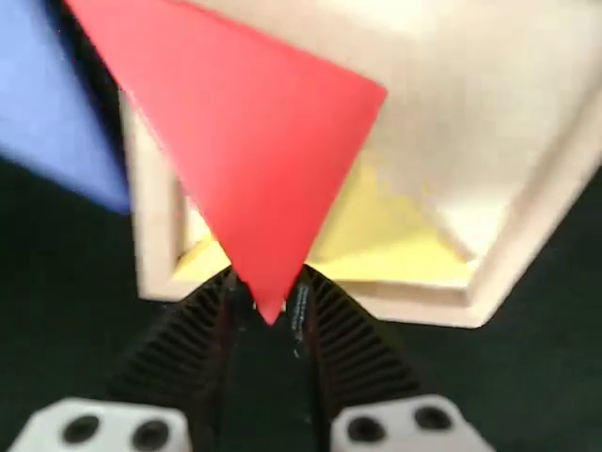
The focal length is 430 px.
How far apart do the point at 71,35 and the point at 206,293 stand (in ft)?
0.229

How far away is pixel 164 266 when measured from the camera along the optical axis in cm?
13.9

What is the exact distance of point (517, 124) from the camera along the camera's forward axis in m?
0.119

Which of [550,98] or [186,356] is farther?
[550,98]

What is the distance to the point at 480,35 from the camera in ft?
0.341

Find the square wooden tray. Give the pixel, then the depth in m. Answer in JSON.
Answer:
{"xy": [527, 227], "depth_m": 0.139}

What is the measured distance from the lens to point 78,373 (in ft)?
0.592

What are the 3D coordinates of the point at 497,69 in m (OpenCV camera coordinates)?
(0.051, -0.038, 0.109)

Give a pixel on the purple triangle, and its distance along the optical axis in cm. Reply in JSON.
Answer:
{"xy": [47, 123], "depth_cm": 10.5}

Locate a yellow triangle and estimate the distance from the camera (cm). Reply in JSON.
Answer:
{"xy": [395, 249], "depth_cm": 14.6}

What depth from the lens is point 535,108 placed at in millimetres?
116

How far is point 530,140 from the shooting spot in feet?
0.402

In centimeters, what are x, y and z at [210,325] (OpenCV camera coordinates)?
(-2.0, 2.5, 10.2)

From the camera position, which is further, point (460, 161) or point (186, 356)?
point (460, 161)

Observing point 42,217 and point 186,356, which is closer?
point 186,356

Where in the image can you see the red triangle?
(255, 160)

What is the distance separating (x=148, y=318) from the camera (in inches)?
6.39

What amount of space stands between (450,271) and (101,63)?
12.8 centimetres

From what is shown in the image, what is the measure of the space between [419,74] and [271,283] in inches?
2.73

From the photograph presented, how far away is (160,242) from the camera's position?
13.2 centimetres

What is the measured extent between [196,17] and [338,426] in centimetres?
8.7
